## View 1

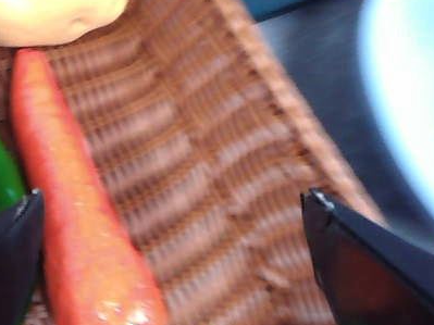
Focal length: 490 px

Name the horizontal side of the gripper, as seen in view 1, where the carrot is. Left.
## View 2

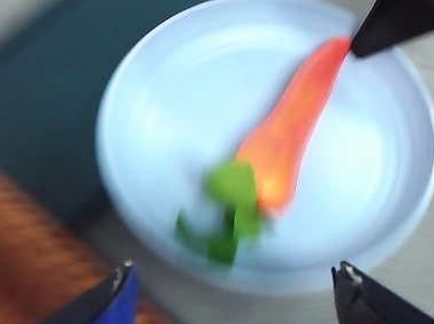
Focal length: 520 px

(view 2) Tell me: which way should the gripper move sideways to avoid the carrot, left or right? Left.
